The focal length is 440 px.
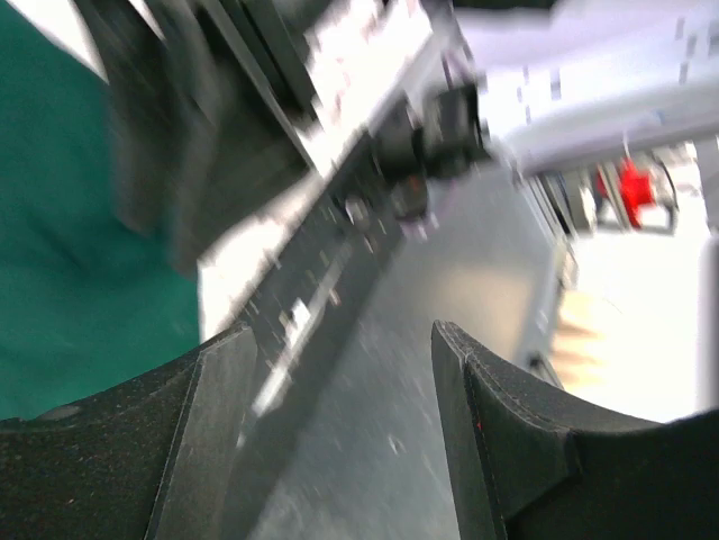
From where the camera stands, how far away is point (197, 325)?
0.887 ft

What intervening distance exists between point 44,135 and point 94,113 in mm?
30

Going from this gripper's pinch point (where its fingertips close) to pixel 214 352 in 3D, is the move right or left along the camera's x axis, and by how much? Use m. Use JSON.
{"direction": "left", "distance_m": 0.030}

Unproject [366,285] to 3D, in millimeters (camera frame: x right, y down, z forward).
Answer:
(3, 10, 492)

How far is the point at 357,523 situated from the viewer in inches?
18.01

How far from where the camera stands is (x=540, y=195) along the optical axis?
2.866 feet

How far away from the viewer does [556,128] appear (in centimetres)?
37.0

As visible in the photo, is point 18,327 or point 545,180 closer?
point 18,327

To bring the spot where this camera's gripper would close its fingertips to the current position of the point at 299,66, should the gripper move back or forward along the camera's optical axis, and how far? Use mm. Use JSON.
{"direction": "forward", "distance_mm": 23}

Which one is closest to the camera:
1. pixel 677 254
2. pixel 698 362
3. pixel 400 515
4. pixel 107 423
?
pixel 107 423

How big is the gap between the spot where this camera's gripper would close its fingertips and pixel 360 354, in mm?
335

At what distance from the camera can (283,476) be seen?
0.395 meters

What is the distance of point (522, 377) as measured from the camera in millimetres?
93

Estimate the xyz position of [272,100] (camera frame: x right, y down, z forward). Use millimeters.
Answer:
(-36, -68, 171)

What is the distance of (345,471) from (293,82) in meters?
0.391

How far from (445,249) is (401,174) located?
0.158 meters

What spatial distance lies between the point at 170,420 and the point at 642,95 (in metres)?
0.379

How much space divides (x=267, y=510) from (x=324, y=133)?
36.5cm

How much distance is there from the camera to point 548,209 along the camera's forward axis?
90.0 cm

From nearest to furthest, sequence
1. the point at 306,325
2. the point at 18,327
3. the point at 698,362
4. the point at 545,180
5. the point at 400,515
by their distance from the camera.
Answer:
the point at 18,327 < the point at 306,325 < the point at 400,515 < the point at 545,180 < the point at 698,362

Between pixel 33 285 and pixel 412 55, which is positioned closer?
pixel 33 285

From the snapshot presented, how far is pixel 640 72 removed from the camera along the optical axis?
1.060 ft

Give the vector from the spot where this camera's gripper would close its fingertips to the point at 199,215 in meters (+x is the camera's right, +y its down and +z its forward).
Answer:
(-0.062, -0.044, 0.035)

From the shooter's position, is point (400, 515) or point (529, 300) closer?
point (400, 515)

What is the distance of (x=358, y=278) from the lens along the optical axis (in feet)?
1.587

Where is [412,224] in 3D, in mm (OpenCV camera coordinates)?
(62, -65, 560)

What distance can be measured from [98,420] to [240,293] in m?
0.317
